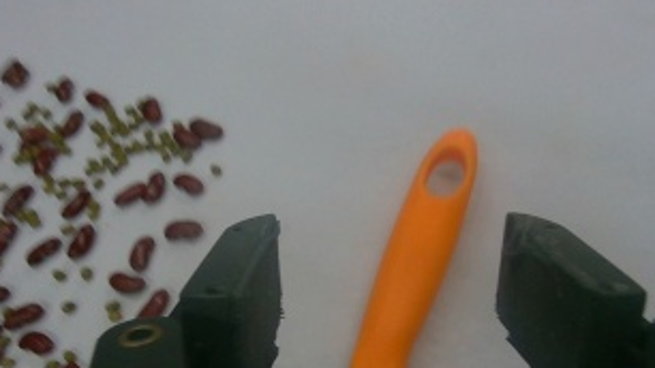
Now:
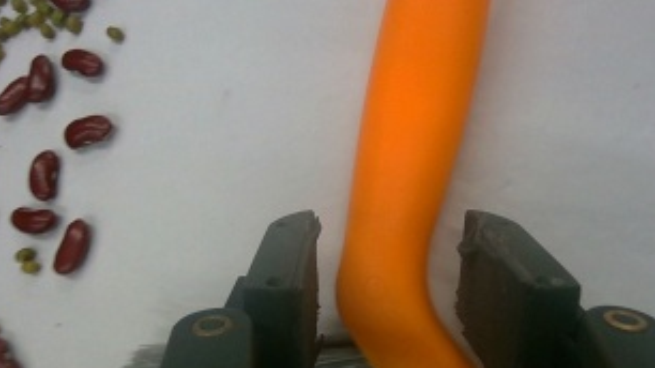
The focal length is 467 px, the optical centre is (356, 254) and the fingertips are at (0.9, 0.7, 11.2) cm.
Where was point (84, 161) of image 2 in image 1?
[174, 249]
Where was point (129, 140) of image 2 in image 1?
[212, 241]
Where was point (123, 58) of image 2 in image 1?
[218, 187]
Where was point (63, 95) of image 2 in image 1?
[167, 199]
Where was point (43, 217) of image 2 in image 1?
[135, 283]
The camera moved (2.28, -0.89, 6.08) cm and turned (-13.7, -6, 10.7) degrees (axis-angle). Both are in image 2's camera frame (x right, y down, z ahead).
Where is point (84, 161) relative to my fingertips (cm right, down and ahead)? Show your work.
In image 1: (174, 249)
Lens distortion: small
Corrected for the turn = (174, 249) rotated by (13.7, 6, -10.7) degrees = (217, 167)
Shift in x = 217 - 84 = 133 px
Pixels from centre = 217 - 356 = -139 px
Depth = (focal length * move right - pixels from centre * move ahead) / shift = (467 * 2.28 - (-139) * 6.08) / 133 = (1064.76 - (-845.12)) / 133 = 1909.88 / 133 = 14.4 cm
Right of the camera = (x - centre x) * depth / focal length = (84 - 356) * 14.4 / 467 = -8.4 cm
Down from the camera = (y - centre y) * depth / focal length = (161 - 254) * 14.4 / 467 = -2.9 cm
From the fingertips = (right, down, depth) - fingertips = (-8.4, -2.9, 14.4) - (0.9, 0.7, 11.2) = (-9.3, -3.6, 3.2) cm
Would the fingertips close on that exact spot? no
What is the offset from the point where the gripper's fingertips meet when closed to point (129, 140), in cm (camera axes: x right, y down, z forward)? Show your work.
In image 1: (212, 241)
Lens distortion: small
Corrected for the turn = (212, 241) rotated by (13.7, 6, -10.7) degrees = (250, 152)
Shift in x = 250 - 129 = 121 px
Pixels from centre = 250 - 356 = -106 px
Depth = (focal length * move right - pixels from centre * move ahead) / shift = (467 * 2.28 - (-106) * 6.08) / 121 = (1064.76 - (-644.48)) / 121 = 1709.24 / 121 = 14.1 cm
Right of the camera = (x - centre x) * depth / focal length = (129 - 356) * 14.1 / 467 = -6.9 cm
Down from the camera = (y - centre y) * depth / focal length = (140 - 254) * 14.1 / 467 = -3.4 cm
From the fingertips = (right, down, depth) - fingertips = (-6.9, -3.4, 14.1) - (0.9, 0.7, 11.2) = (-7.8, -4.1, 2.9) cm
Would the fingertips close on that exact spot? no
